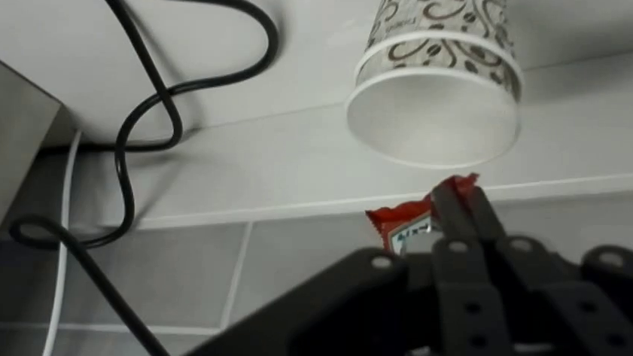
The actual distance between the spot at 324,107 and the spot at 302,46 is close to 8 cm.
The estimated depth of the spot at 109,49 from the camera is 49 cm.
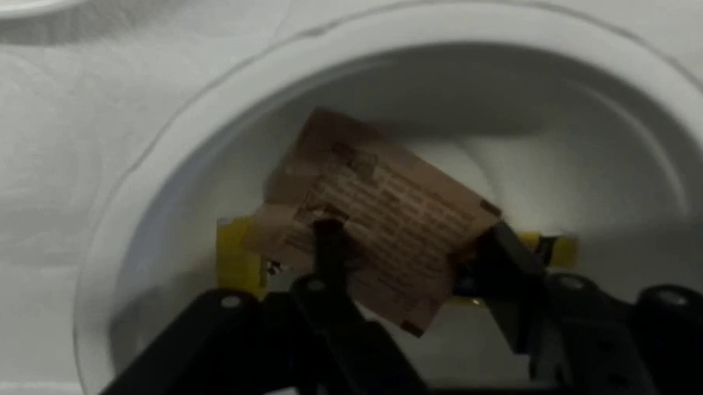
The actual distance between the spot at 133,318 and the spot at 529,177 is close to 12 cm.
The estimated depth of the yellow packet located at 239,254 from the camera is 16 cm.
